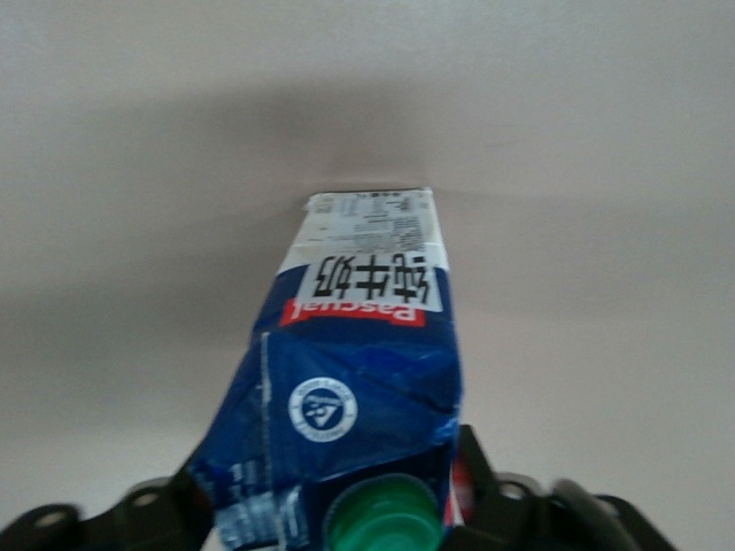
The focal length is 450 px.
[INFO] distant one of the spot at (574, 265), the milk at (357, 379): the spot at (574, 265)
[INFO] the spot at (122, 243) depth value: 298 mm
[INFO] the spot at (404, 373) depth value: 125 mm
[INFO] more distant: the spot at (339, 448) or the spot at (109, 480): the spot at (109, 480)
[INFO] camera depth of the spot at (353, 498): 112 mm
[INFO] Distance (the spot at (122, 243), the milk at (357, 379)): 244 mm
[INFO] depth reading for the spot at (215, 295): 315 mm
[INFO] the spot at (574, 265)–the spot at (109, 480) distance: 440 mm
